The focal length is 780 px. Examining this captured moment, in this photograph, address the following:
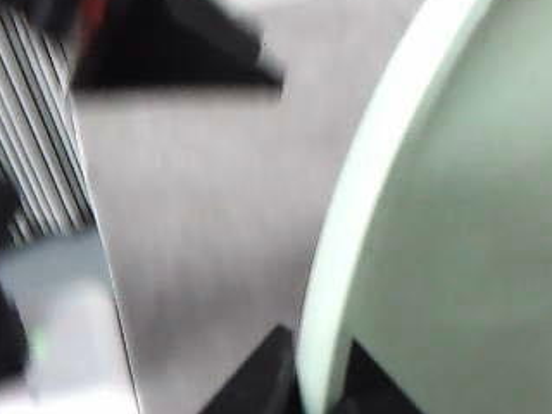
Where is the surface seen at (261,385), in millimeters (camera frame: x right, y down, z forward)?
(-2, 23, 101)

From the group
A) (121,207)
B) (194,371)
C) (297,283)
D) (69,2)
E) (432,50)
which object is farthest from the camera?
(121,207)

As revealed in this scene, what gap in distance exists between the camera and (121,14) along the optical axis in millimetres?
286

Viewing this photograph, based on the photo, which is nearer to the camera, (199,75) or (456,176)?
(456,176)

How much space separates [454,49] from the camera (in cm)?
8.3

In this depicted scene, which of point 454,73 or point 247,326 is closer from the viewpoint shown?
point 454,73

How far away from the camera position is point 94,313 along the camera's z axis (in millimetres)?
506

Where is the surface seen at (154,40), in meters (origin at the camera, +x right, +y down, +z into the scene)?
(-0.046, -0.063, 0.292)

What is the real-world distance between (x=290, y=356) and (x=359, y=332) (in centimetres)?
2.3

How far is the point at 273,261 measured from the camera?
0.512 meters

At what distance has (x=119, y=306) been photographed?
1.658ft

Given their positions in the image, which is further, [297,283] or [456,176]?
[297,283]

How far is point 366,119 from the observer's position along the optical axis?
0.094 metres

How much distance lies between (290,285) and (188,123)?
216 mm

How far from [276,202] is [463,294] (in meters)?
0.417

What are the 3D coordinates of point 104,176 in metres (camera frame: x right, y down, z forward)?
(-0.134, -0.024, 0.615)

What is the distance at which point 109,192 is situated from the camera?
598 mm

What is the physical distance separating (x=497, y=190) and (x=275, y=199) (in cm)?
42.2

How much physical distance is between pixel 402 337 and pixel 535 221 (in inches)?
1.43

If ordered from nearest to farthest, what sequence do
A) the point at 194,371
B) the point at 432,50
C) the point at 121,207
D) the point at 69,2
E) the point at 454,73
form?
1. the point at 432,50
2. the point at 454,73
3. the point at 69,2
4. the point at 194,371
5. the point at 121,207

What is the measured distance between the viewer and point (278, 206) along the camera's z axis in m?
0.555

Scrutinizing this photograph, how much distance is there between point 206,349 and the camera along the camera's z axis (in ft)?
1.531

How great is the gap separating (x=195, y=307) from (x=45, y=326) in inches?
3.81
